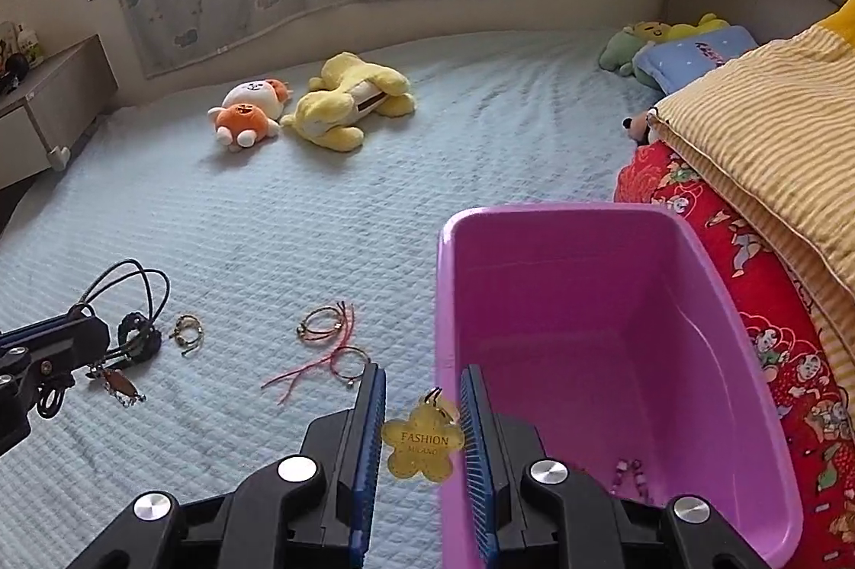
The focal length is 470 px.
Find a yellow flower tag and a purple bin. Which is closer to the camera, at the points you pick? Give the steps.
Yellow flower tag: at (422, 443), depth ≈ 11.3 cm
Purple bin: at (608, 334), depth ≈ 54.1 cm
Compare the depths: 11.3 < 54.1
Answer: yellow flower tag
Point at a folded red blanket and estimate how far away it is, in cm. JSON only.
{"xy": [799, 363], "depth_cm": 27.6}
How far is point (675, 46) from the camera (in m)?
0.825
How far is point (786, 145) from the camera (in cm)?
31.6
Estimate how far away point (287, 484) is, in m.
0.073
